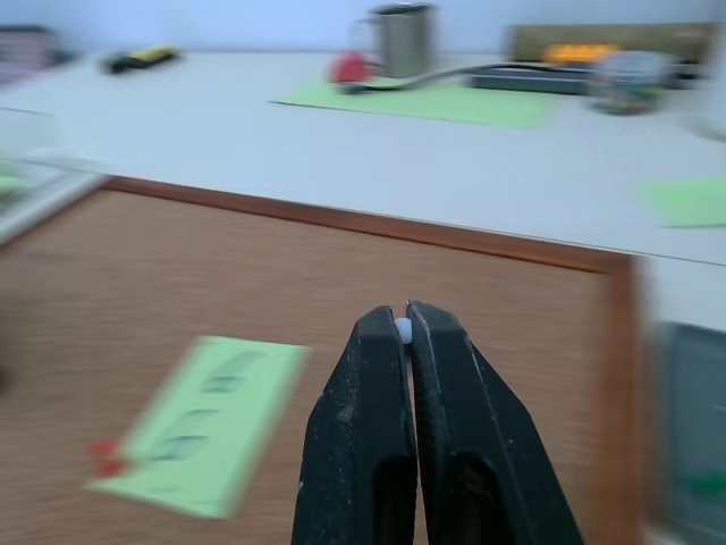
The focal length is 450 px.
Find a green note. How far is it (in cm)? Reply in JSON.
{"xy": [195, 445], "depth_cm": 17.2}
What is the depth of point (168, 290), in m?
0.248
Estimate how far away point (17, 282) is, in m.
0.271
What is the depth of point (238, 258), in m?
0.264
